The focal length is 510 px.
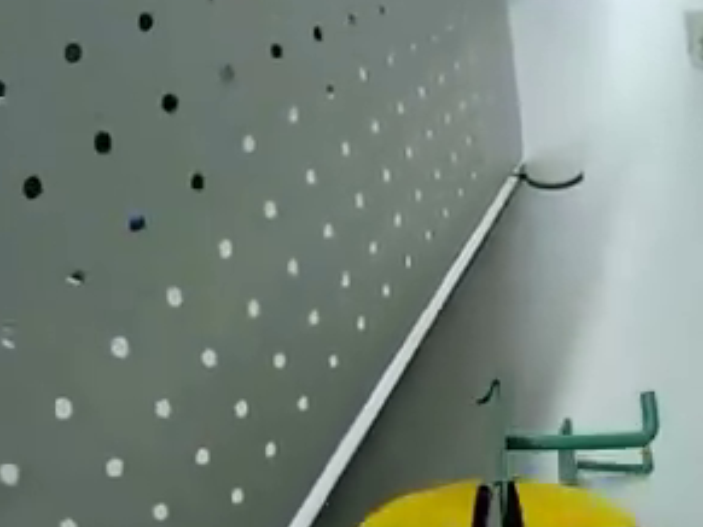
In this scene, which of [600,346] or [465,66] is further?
[465,66]

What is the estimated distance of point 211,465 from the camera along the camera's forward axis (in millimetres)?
170

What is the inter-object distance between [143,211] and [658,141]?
464mm

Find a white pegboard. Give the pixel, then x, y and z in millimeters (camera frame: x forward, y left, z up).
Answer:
[143,184], at (141, 62, 22)

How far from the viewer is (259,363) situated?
19.0 cm

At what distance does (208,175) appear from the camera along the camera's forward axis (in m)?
0.161

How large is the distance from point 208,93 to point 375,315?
141 millimetres

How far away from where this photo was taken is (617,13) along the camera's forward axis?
3.358 feet

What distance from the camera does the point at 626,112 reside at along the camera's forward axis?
0.496 metres

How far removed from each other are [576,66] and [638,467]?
66.9cm

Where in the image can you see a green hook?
(583, 438)

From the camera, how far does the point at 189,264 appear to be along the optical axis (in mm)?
159

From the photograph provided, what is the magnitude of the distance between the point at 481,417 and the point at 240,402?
0.121 metres

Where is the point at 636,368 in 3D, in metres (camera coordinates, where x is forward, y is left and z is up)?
(0.228, -0.143, -0.056)

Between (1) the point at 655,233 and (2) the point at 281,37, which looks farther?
(1) the point at 655,233

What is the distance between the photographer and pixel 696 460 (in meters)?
0.174

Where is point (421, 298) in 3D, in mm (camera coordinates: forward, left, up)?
(294, -40, -20)

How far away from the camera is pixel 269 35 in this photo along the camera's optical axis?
17.1 cm

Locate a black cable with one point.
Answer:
(549, 184)

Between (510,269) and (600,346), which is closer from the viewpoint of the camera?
(600,346)
